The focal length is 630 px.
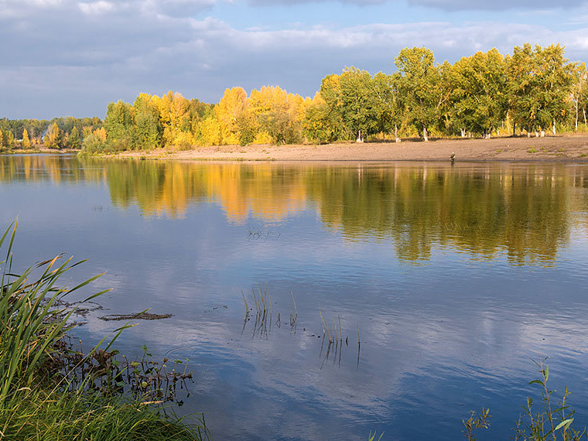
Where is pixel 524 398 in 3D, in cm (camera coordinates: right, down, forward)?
(296, 228, 821)

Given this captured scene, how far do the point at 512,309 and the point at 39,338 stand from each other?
29.5ft

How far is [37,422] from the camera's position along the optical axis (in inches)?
185

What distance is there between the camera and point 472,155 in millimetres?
72780

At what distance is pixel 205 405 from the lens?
7.84m

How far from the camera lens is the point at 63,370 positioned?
7863mm

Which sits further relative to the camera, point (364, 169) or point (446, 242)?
point (364, 169)

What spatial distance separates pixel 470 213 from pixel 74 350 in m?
20.3

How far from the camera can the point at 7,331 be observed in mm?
5873

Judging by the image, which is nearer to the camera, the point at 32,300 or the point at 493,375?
the point at 32,300

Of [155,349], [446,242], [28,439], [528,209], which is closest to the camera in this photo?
[28,439]

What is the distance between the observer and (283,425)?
7445mm

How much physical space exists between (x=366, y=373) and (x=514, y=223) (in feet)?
51.3

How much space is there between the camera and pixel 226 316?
38.8ft

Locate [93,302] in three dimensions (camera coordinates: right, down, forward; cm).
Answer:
(-415, 168, 1271)

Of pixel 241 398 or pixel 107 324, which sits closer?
pixel 241 398

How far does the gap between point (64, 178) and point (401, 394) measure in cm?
5288

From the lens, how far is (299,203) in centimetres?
3102

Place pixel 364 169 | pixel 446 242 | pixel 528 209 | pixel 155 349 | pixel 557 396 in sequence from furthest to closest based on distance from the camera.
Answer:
1. pixel 364 169
2. pixel 528 209
3. pixel 446 242
4. pixel 155 349
5. pixel 557 396

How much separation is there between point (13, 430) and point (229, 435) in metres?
2.93

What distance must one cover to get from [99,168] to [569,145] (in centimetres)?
5424

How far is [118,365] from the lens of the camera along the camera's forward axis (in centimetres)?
835

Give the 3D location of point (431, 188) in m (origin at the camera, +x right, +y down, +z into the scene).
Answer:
(7.92, -1.85, 37.00)
